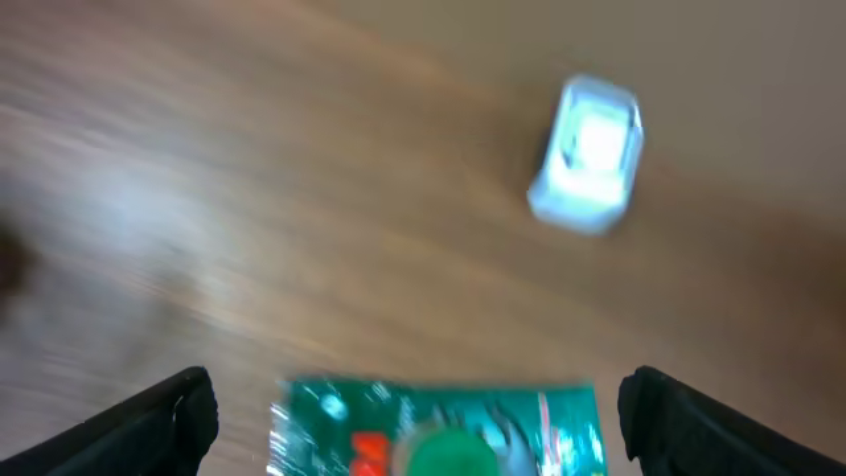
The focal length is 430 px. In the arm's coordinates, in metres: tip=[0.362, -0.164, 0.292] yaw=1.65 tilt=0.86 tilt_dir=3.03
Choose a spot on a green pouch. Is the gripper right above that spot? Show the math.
Green pouch: pixel (357, 427)
Going straight down, the gripper lands at: (346, 404)
Offset right in the image ≈ 0.010 m
Offset up in the image ≈ -0.018 m
Image right, in the arm's axes = (cos(yaw), sin(yaw)) = (cos(1.65), sin(1.65)) = (-0.079, 0.997)
Image up, in the arm's axes = (-sin(yaw), cos(yaw)) = (-0.997, -0.079)
Move = offset right * image right + offset up * image up = 0.010 * (-0.079, 0.997) + (-0.018) * (-0.997, -0.079) = (0.017, 0.011) m
Goal = tip + move = (0.362, -0.164) + (0.017, 0.011) = (0.379, -0.153) m
Distance to move = sqrt(0.017^2 + 0.011^2) = 0.02025 m
Lined up (within 0.02 m)? 0.02025 >= 0.02, so no
